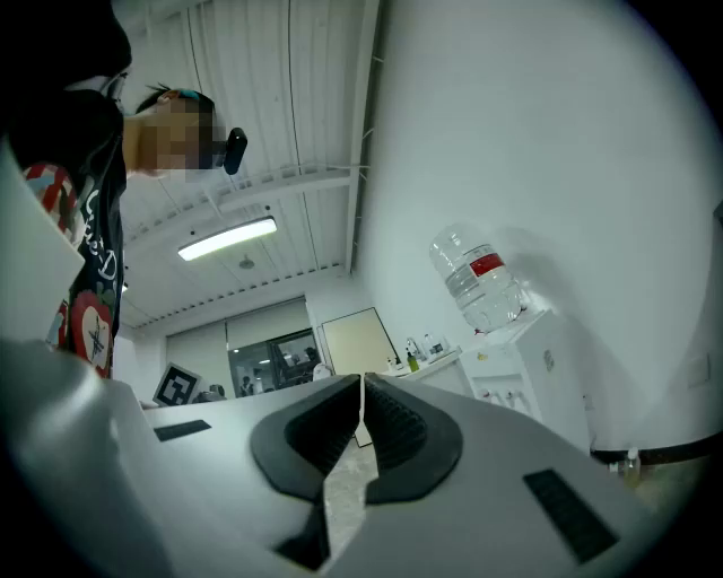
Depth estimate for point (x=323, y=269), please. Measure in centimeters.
345.0 cm
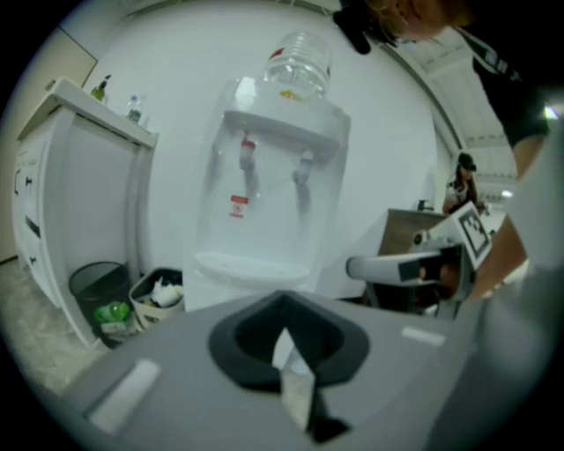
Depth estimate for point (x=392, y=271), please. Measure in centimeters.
10.9 cm
